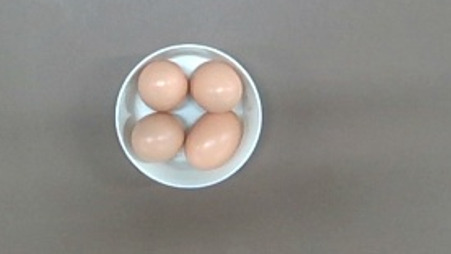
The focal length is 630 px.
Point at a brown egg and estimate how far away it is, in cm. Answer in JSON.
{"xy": [214, 140], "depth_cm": 51.5}
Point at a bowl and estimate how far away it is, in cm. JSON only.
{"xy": [176, 173], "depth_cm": 52.8}
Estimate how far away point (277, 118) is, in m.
0.563
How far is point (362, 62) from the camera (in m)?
0.559
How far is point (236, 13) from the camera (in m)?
0.551
